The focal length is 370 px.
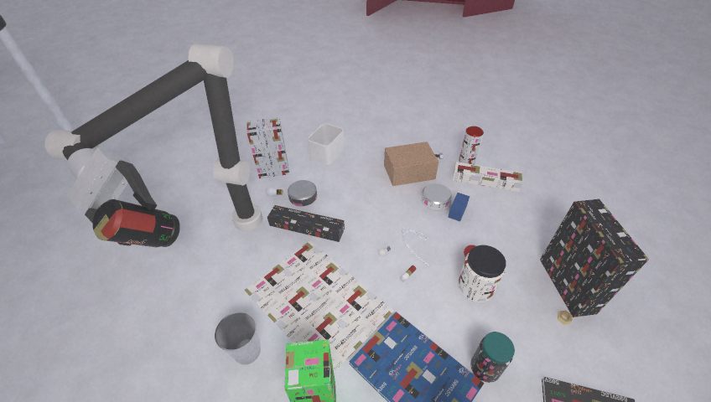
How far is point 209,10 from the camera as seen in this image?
2.250m

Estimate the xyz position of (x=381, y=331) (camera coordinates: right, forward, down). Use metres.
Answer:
(0.056, 0.805, 0.284)

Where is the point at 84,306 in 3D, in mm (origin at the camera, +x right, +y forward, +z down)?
(-641, 874, 249)

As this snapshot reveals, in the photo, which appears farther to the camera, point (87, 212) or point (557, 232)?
point (557, 232)

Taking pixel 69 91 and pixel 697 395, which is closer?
pixel 697 395

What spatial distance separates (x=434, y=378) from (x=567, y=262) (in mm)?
398

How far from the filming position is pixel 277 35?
6.459ft

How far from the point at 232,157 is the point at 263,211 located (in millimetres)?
243

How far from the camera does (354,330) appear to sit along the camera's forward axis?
0.822 metres

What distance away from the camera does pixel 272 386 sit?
0.743 meters

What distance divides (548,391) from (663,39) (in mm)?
2023

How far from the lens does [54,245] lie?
1.001 m

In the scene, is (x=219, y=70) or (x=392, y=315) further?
(x=392, y=315)

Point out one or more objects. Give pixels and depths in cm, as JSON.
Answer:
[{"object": "box", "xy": [488, 177], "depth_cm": 111.2}, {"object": "jar", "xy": [481, 273], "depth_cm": 78.7}]

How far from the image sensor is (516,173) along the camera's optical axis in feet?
3.676

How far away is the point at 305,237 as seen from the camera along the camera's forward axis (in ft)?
3.308

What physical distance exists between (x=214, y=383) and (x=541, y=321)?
2.347 ft

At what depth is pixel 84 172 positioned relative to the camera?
0.681 m
